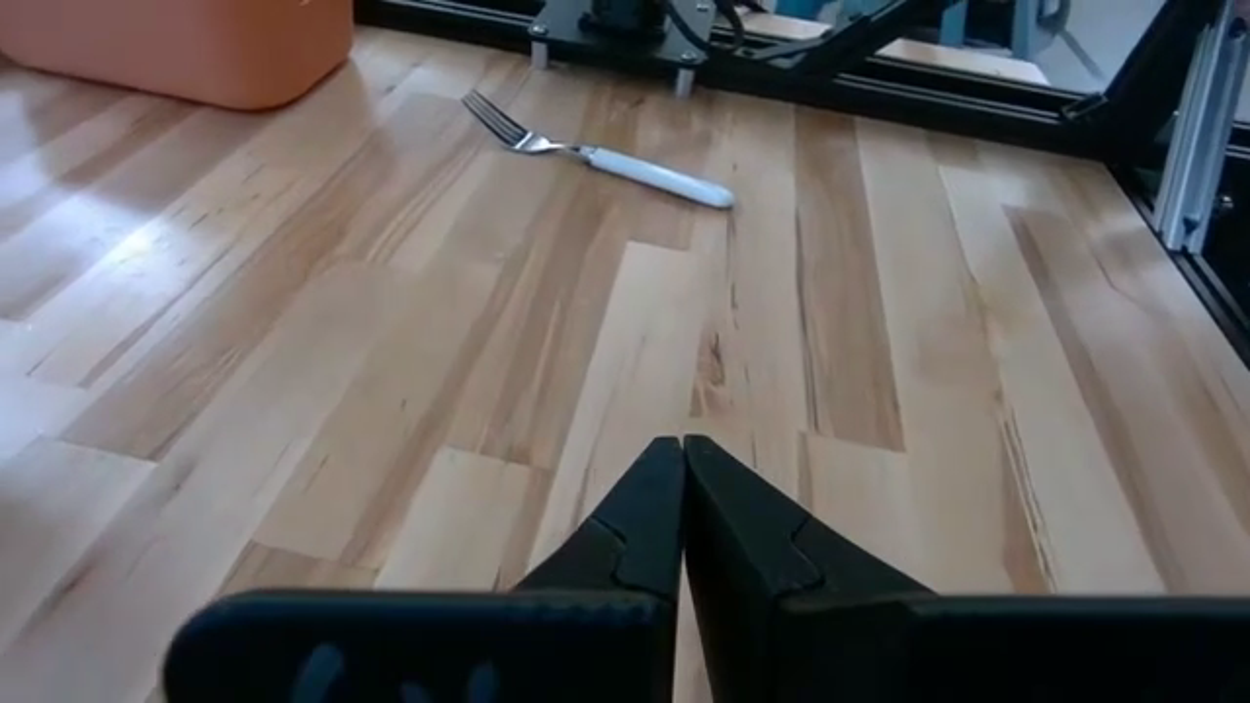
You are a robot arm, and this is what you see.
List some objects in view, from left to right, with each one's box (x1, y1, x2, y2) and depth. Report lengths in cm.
1. orange plastic bin: [0, 0, 354, 109], 34.0 cm
2. fork with white handle: [461, 90, 734, 209], 38.4 cm

